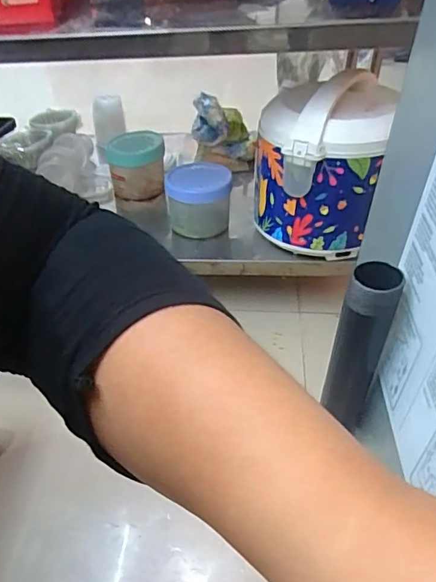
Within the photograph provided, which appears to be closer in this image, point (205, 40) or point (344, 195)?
point (205, 40)

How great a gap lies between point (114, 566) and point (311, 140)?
679 millimetres

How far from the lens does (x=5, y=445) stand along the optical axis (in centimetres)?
70.2

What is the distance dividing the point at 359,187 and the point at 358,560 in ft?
2.48

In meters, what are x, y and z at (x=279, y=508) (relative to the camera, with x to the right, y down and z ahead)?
(0.017, 0.060, 0.124)

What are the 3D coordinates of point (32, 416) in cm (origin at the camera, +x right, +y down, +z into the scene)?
(-30.3, 20.5, 73.1)

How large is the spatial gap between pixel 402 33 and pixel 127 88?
4.031 feet

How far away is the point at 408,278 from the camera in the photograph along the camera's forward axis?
1.316 feet

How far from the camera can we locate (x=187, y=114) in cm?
176.8

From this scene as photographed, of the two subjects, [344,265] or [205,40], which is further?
[344,265]

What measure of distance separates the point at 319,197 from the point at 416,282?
17.71 inches

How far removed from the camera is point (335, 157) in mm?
779

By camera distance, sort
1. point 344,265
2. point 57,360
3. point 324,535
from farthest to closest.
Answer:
point 344,265 > point 57,360 > point 324,535

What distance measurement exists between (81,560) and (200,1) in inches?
34.97

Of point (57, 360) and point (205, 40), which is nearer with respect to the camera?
point (57, 360)

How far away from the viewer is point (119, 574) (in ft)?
1.85

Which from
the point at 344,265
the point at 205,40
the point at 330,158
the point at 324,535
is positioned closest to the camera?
the point at 324,535

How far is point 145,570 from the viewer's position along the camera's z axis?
570mm

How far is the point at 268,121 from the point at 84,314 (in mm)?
695

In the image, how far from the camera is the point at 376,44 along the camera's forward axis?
2.285ft

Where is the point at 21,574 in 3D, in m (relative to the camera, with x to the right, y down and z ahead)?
(-0.263, 0.378, 0.560)

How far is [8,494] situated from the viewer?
649 mm

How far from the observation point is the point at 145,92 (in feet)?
5.73
